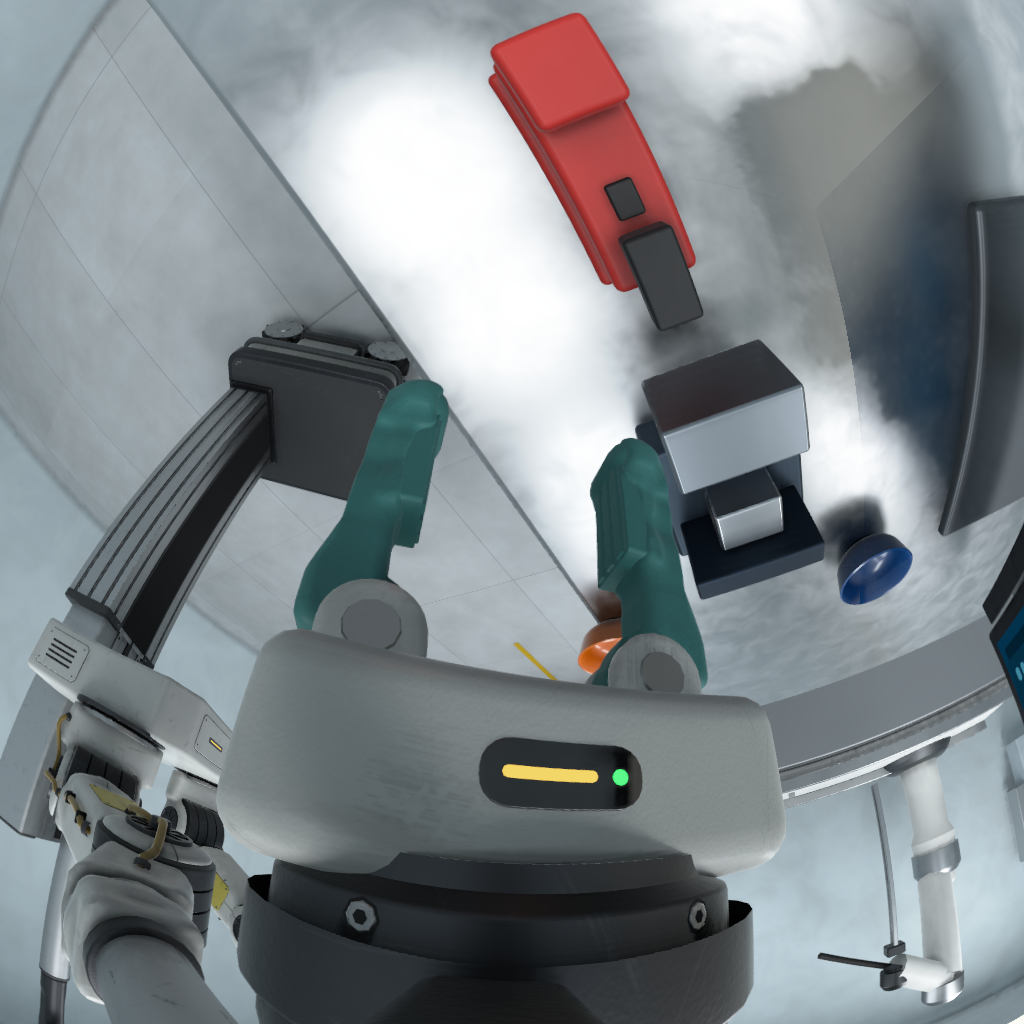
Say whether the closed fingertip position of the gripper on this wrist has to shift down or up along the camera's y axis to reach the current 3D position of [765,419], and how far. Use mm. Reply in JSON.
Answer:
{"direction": "up", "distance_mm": 33}

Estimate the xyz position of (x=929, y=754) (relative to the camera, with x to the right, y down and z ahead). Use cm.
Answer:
(242.1, 140.6, 150.4)

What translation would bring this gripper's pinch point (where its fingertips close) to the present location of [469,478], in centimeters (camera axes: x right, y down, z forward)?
(-14.0, -8.9, 131.2)

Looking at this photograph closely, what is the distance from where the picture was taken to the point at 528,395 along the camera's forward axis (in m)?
0.354

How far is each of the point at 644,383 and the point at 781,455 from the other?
0.100 metres

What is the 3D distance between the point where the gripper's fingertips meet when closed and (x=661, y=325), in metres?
0.146

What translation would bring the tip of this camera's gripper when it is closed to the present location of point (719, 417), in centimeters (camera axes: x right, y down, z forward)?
(11.0, -3.3, 10.1)

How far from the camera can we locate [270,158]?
217 mm

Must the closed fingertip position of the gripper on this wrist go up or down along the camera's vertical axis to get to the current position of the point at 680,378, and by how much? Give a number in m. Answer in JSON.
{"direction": "up", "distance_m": 0.066}

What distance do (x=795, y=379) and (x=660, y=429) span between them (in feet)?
0.282

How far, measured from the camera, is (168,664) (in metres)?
1.954

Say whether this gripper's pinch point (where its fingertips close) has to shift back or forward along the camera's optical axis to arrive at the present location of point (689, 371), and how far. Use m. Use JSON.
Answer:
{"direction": "forward", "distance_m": 0.141}

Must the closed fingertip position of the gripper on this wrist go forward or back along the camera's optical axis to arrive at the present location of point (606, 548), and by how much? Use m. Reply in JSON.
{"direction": "back", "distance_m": 0.017}

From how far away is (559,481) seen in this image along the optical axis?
1.358 ft

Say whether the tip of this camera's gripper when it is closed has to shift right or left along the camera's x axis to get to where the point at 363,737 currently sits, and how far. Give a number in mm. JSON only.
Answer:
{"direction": "left", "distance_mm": 18}

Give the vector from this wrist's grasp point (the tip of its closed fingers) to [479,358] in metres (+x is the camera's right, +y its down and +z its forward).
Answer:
(-0.029, -0.100, 0.212)

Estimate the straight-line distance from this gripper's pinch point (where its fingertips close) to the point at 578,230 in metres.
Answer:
0.196

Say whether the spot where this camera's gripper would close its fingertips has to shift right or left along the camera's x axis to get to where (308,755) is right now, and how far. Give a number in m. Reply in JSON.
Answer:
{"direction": "left", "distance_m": 0.023}

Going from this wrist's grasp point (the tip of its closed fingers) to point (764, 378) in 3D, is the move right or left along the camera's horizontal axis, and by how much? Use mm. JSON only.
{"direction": "right", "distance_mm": 142}

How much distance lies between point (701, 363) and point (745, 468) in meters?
0.074
